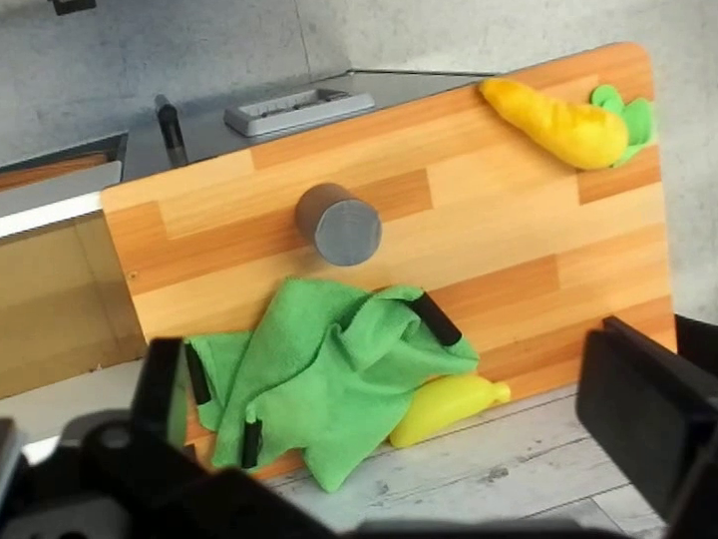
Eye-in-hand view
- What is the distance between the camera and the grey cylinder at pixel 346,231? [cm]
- 46.2cm.
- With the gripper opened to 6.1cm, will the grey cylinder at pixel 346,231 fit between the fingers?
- Yes.
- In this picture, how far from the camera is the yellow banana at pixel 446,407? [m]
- 0.538m.
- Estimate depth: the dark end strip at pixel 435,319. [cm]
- 51.4cm.
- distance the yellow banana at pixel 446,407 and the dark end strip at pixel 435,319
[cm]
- 7.1cm.
